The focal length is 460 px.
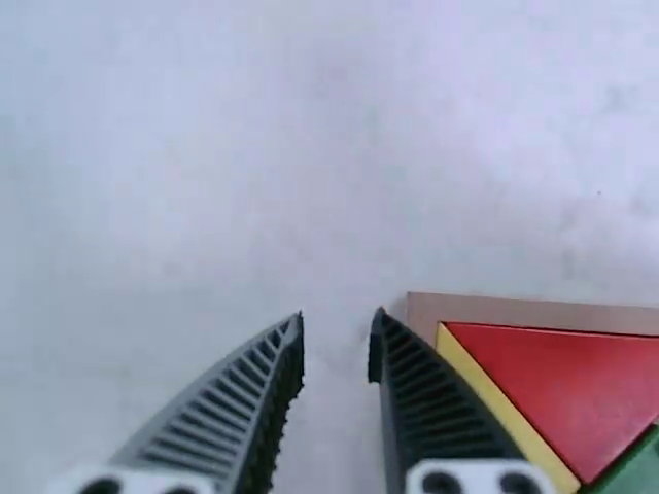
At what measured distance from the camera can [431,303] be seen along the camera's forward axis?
156 millimetres

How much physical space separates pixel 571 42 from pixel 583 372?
0.399ft

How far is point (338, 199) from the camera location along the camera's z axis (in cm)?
17.0

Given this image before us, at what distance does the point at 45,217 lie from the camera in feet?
0.554

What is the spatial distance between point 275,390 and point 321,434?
67 millimetres

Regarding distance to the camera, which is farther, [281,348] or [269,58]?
[269,58]

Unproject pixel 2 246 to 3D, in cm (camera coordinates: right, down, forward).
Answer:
(-11.8, 0.0, 16.7)

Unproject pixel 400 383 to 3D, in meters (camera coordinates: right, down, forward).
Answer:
(0.015, 0.030, 0.102)

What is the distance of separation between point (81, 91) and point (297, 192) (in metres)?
0.090

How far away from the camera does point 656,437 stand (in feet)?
0.484

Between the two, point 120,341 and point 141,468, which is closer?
point 141,468

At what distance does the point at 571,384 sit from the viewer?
15.1cm

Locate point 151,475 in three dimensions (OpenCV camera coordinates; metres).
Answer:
(-0.028, 0.036, 0.074)

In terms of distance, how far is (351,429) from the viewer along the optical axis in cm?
15.8

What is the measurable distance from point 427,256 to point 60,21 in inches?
6.58

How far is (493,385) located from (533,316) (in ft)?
0.087

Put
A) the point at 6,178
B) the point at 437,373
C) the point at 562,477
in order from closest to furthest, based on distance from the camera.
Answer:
the point at 437,373
the point at 562,477
the point at 6,178

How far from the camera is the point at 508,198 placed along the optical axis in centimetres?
16.9

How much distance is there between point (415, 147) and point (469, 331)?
69 millimetres

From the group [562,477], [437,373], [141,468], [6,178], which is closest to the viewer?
[141,468]

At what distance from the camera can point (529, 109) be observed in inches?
6.85

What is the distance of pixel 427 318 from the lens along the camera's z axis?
15.5 cm

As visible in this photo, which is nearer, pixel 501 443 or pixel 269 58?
pixel 501 443
